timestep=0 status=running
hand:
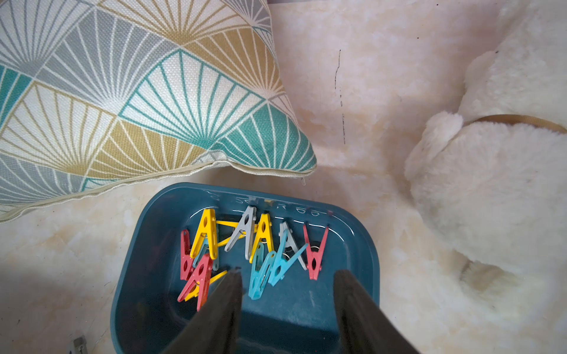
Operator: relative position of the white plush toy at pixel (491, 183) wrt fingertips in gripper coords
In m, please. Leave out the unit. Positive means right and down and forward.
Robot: [0.149, -0.017, 0.065]
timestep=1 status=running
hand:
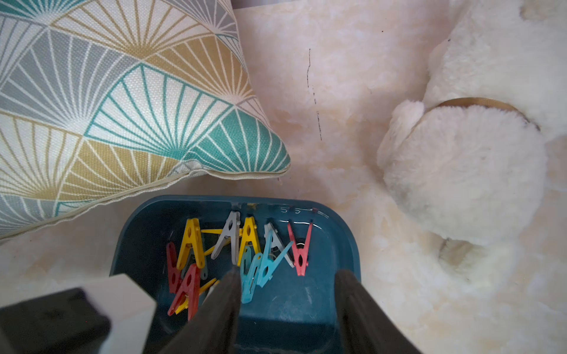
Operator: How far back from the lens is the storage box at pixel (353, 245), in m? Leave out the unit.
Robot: 0.180
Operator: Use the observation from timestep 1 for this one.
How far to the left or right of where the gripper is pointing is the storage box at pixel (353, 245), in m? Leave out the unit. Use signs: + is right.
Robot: 0.061
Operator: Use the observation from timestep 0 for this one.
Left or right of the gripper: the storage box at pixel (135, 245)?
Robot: left
